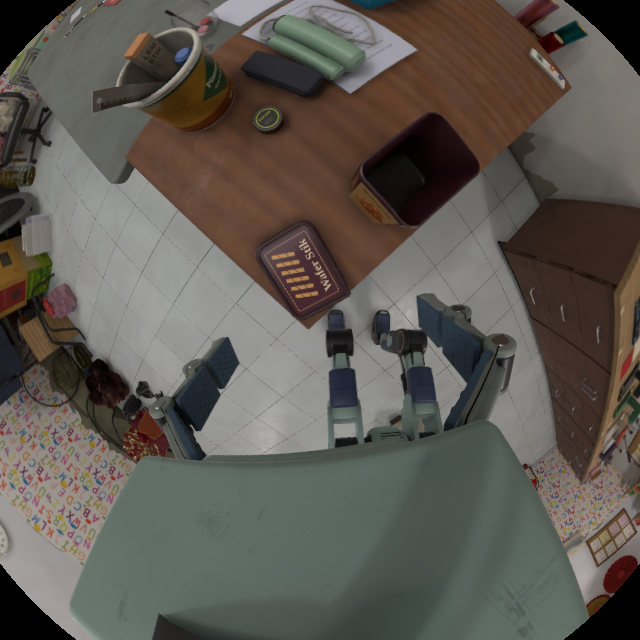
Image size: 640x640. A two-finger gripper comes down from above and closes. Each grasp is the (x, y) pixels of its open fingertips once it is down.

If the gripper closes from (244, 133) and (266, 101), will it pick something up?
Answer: No

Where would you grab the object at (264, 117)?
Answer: [[251, 131], [288, 112]]

